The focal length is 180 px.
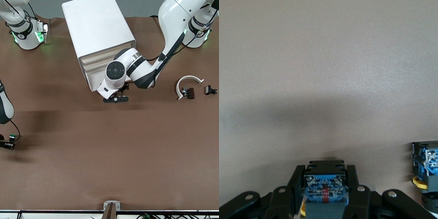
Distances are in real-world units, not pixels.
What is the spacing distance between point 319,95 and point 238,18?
0.356ft

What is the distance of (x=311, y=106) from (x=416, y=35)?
0.122 metres

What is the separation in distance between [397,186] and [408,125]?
6.4 centimetres

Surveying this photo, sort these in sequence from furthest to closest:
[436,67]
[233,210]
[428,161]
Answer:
[436,67] > [428,161] > [233,210]

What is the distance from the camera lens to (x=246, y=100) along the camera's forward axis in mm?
178

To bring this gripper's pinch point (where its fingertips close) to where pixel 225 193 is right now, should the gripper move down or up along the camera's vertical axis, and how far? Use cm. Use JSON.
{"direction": "down", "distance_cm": 2.6}

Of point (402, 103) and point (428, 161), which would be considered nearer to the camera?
point (428, 161)

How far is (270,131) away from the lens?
0.179 m

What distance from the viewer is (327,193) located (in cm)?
14.0

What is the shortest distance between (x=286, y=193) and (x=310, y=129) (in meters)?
0.072

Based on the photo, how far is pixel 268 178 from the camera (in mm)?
182

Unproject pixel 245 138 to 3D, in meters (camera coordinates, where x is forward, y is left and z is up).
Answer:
(0.181, 0.083, -0.030)

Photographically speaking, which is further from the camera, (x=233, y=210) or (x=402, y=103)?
(x=402, y=103)

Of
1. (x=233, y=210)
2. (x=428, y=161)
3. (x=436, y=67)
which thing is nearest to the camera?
(x=233, y=210)

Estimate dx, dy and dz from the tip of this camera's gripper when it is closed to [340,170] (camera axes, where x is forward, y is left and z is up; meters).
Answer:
(-0.017, -0.012, 0.010)

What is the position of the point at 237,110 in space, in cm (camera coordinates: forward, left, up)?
(17.9, 9.1, -0.1)

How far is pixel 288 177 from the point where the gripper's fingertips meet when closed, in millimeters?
42

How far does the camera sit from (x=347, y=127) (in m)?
0.175

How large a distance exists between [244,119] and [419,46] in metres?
0.186

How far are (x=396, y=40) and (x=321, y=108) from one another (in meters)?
0.098

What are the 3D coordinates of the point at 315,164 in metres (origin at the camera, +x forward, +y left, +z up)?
(0.158, 0.011, -0.050)

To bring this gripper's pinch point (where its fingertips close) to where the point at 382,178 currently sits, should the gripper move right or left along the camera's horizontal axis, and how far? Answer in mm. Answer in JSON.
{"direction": "right", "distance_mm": 57}

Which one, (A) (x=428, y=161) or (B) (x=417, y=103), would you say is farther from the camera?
(B) (x=417, y=103)

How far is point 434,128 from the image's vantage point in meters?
0.169

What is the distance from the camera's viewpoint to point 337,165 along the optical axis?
0.508 feet

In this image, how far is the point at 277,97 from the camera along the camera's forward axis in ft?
0.579

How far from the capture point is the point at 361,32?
0.552 feet
